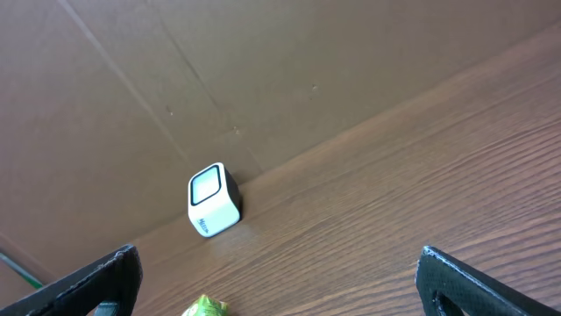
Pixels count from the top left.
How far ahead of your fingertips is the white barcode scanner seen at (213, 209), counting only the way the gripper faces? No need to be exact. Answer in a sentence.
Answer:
The approach-axis offset between the TCP and the white barcode scanner seen at (213, 209) is 36 centimeters.
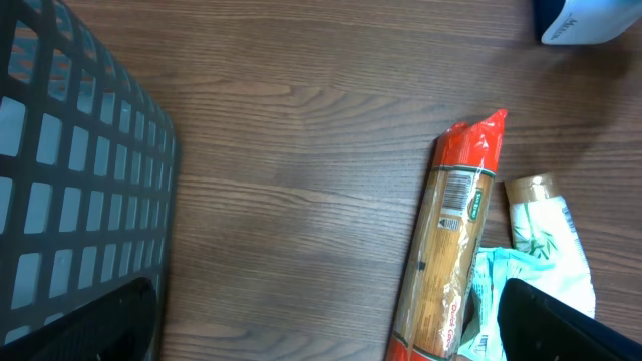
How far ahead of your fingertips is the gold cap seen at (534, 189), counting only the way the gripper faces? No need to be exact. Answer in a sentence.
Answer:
The approach-axis offset between the TCP and the gold cap seen at (534, 189) is 23 centimeters.
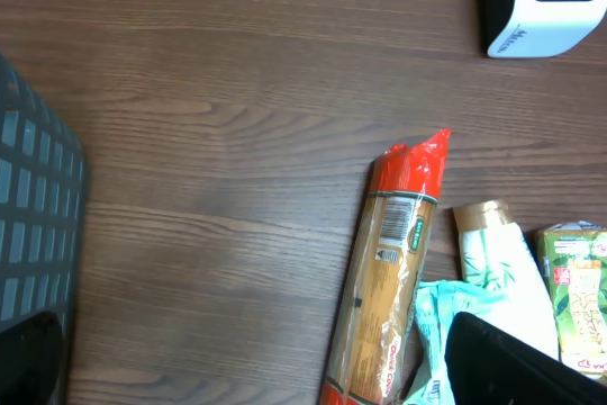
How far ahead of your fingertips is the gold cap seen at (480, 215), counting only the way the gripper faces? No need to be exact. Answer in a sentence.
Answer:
The approach-axis offset between the TCP and the gold cap seen at (480, 215) is 24 centimeters.
